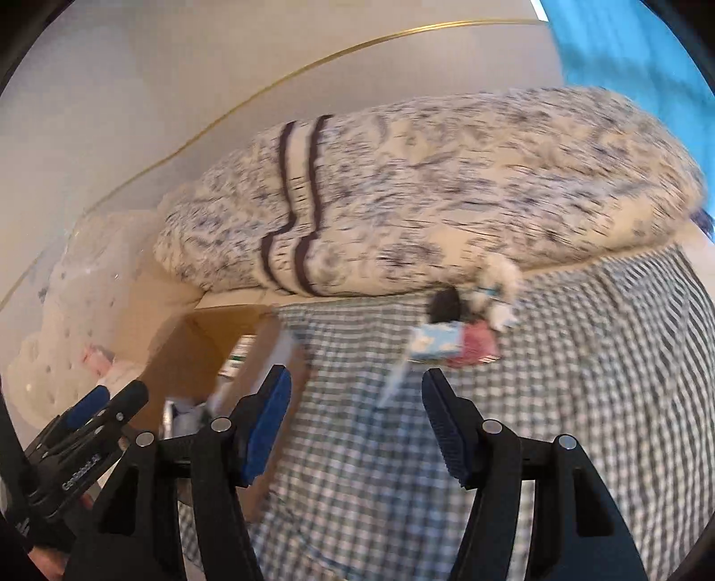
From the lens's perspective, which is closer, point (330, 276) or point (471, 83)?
point (330, 276)

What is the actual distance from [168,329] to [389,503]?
31.01 inches

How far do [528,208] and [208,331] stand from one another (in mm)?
607

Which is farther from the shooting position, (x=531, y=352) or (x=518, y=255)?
(x=518, y=255)

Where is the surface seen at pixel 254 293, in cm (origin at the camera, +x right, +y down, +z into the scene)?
(-28.2, -1.7, 71.4)

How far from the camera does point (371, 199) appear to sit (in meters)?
0.627

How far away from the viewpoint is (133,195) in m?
1.017

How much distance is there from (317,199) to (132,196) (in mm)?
1152

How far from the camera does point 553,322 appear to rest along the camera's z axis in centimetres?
31.8

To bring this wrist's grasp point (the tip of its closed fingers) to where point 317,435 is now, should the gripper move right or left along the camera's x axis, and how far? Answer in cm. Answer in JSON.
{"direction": "left", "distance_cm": 5.5}

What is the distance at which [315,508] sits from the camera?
25.7cm

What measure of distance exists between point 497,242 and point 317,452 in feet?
1.354

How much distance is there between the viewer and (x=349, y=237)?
555 mm

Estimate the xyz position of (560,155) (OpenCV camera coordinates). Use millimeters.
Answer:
(431, -307, 405)

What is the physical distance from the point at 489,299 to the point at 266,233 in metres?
0.498

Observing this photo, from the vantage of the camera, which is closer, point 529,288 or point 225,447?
point 225,447

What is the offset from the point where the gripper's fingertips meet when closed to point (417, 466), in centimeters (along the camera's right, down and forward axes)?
(6.5, 14.9, 13.3)

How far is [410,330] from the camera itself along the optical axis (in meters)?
0.430

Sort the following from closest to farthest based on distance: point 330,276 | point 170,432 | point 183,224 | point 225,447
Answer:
point 225,447 → point 170,432 → point 330,276 → point 183,224

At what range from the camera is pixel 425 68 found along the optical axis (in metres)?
0.775

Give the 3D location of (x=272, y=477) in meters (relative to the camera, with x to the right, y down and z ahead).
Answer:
(-0.115, 0.240, 0.304)

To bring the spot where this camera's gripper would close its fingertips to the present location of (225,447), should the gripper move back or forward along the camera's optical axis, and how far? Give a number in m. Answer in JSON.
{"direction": "back", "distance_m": 0.063}

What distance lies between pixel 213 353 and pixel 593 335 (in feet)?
2.090

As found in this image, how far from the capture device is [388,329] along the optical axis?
443 millimetres

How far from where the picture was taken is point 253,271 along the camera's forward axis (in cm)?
59.3

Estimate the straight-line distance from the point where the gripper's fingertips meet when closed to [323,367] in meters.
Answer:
0.320

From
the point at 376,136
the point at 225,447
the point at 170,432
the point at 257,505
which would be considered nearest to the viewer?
the point at 225,447
